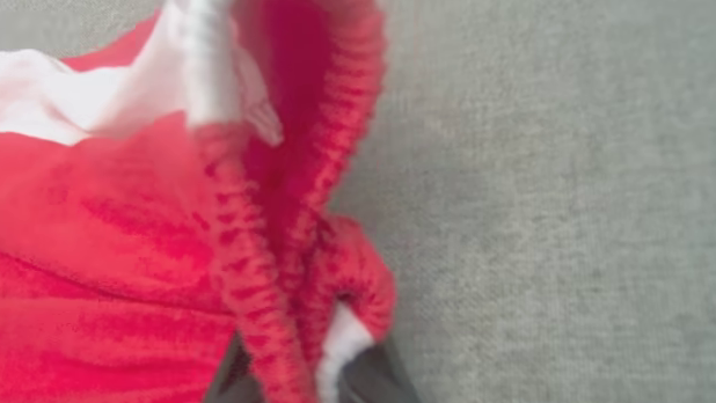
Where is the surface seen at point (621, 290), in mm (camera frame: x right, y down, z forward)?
(38, 13, 86)

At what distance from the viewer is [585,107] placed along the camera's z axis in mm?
104

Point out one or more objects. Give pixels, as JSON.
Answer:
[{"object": "gathered elastic waistband", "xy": [268, 299]}]

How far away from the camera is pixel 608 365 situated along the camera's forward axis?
82 millimetres

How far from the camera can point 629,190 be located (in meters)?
0.093

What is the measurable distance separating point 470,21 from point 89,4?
16.7 cm

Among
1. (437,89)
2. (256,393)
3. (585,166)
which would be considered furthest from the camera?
(437,89)

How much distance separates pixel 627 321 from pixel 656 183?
23 millimetres

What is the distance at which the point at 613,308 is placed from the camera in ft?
0.280

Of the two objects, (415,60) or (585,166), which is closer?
(585,166)

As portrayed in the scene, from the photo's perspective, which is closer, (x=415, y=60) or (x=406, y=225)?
(x=406, y=225)

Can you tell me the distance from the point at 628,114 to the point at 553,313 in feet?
0.122

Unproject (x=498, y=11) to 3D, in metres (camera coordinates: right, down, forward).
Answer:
(0.029, -0.040, 0.125)

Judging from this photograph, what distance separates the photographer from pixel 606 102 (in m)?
0.103

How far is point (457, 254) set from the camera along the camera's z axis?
9.8 centimetres

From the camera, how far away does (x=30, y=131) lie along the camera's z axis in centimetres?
14.9

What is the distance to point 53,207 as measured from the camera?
12.5 centimetres
